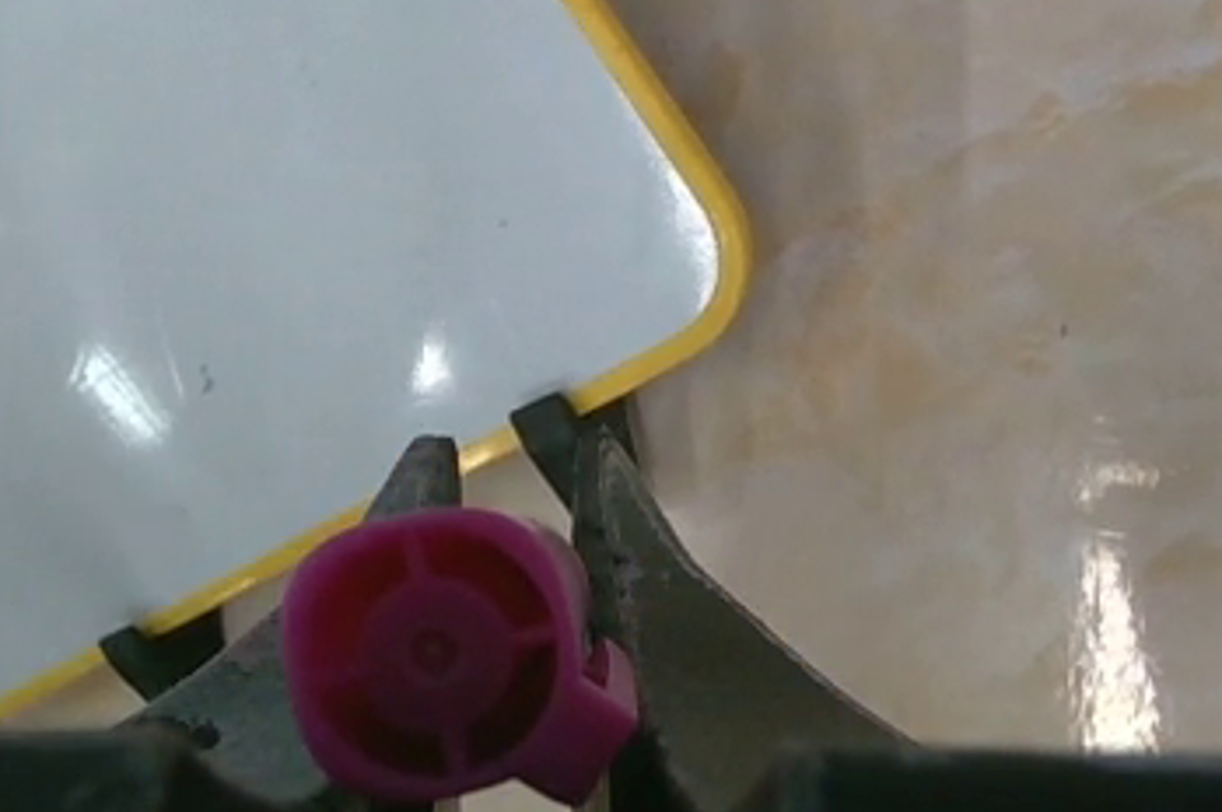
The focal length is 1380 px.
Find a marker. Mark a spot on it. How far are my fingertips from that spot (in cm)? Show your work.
Where the fingertips would meet: pixel (529, 467), depth ≈ 14.9 cm
Marker: pixel (442, 656), depth ≈ 7.3 cm
Forward = object depth - fingertip depth = 7.3 - 14.9 = -7.6 cm
Right of the fingertips ≈ -0.3 cm
Down from the fingertips ≈ 0.0 cm
Distance = √(forward² + right² + down²) = √((-7.6)² + (-0.3)² + 0.0²) = 7.6 cm
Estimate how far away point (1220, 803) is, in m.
0.034
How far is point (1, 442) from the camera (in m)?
0.349
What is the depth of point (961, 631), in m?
0.280
